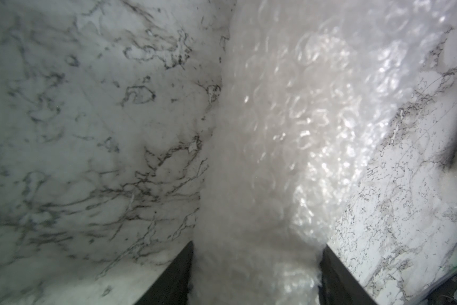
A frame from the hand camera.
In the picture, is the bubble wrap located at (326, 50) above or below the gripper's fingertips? above
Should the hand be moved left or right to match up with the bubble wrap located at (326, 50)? right
